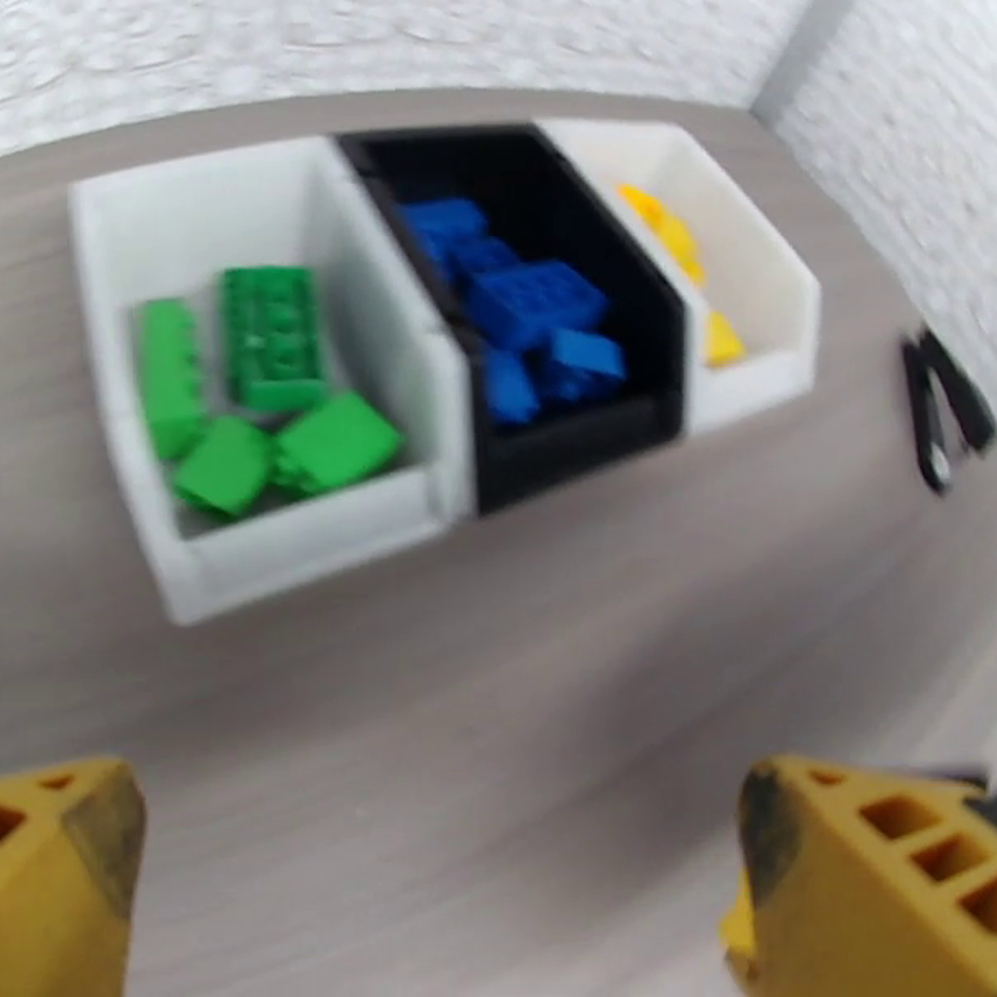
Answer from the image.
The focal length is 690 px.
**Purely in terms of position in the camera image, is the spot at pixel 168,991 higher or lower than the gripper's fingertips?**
lower

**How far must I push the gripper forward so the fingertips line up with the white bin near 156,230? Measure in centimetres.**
approximately 24.1 centimeters

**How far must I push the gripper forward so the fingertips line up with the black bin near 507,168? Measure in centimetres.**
approximately 32.3 centimeters

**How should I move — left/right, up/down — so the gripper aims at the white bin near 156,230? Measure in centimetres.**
left 12.3 centimeters and up 5.5 centimeters

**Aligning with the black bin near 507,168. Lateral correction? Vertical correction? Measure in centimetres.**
right 4.3 centimeters and up 7.4 centimeters

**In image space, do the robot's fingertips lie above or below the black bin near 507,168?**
below

